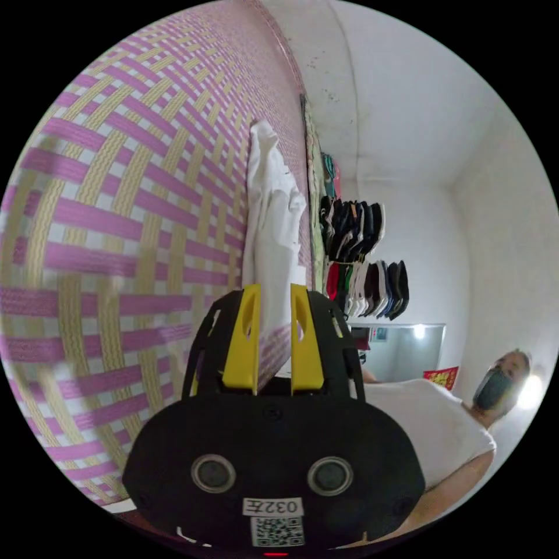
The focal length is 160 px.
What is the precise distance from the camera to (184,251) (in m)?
0.150

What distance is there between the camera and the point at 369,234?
3.433ft

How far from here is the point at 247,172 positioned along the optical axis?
0.892 feet

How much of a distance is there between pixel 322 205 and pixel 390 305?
843 mm

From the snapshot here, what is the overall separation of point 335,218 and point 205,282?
1.084 m

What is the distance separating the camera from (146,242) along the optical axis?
108mm

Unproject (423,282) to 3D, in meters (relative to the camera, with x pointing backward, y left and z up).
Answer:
(-1.891, -2.122, 0.032)

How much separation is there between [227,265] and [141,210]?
13.6cm

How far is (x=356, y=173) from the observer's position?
2.149m

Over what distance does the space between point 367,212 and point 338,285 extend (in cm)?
62.0

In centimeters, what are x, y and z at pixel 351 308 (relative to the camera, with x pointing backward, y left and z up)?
(-108.3, -49.9, -17.3)

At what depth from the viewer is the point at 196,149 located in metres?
0.146

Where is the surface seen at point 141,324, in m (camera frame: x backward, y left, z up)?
(-0.105, 0.116, -0.034)

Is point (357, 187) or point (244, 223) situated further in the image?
point (357, 187)

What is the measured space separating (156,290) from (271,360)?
0.317 meters

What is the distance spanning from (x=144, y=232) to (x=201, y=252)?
2.90 inches

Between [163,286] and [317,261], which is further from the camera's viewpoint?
[317,261]

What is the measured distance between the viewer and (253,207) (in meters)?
0.268

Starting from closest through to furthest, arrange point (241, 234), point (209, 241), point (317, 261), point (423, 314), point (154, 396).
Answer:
point (154, 396)
point (209, 241)
point (241, 234)
point (317, 261)
point (423, 314)

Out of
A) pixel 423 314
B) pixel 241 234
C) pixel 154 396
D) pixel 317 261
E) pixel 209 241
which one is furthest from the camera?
pixel 423 314

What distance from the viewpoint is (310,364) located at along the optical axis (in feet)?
0.224

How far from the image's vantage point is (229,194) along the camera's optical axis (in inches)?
8.78

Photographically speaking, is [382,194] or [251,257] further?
[382,194]
